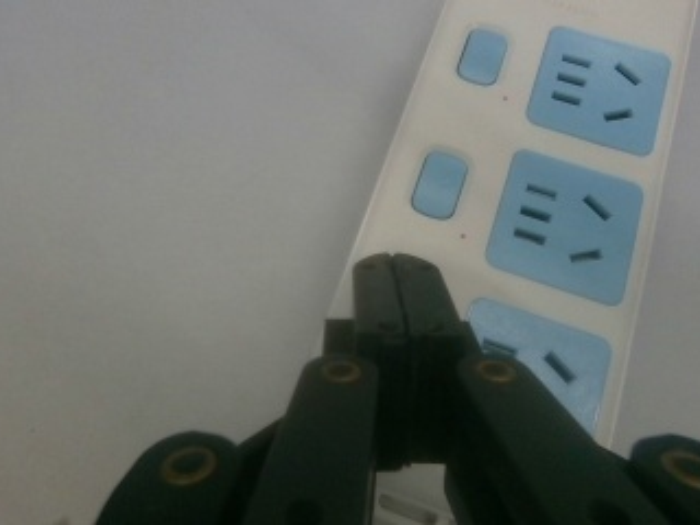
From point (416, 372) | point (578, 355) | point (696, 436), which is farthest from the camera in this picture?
point (696, 436)

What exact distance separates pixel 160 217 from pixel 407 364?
4.18 inches

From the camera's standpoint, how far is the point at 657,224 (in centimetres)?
15.2

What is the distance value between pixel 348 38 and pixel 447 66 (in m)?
0.053

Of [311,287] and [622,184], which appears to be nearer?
[622,184]

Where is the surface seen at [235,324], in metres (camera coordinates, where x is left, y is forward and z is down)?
(0.034, 0.142, 0.019)

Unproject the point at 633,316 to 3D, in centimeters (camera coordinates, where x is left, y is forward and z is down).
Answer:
(-6.8, 11.3, 1.3)

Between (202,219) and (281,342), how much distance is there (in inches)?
1.85

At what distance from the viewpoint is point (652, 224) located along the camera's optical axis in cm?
12.0

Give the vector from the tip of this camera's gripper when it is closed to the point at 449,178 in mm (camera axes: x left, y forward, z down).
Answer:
(-17, 11, -28)

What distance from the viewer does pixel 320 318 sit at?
14.3 centimetres

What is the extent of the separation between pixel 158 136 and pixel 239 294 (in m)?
0.062

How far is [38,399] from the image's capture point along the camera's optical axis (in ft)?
0.447

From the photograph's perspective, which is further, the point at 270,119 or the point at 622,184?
the point at 270,119

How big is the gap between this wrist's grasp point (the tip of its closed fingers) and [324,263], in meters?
0.039

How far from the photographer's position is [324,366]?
0.239ft

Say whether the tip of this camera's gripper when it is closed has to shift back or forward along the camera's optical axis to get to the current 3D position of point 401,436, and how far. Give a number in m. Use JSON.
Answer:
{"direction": "back", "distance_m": 0.033}

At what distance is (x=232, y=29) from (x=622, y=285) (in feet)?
0.497

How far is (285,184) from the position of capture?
155 mm

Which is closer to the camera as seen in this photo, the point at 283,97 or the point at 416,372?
the point at 416,372

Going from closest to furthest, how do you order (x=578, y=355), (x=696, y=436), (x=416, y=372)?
1. (x=416, y=372)
2. (x=578, y=355)
3. (x=696, y=436)

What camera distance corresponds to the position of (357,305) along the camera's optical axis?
3.34 inches

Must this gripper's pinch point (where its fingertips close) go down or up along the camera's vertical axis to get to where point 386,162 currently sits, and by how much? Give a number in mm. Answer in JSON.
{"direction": "up", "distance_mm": 33}

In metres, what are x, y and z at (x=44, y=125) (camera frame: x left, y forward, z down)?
(0.104, 0.160, -0.046)

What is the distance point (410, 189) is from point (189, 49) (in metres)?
0.103

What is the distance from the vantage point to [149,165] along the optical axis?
0.513ft

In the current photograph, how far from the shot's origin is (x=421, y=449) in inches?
3.13
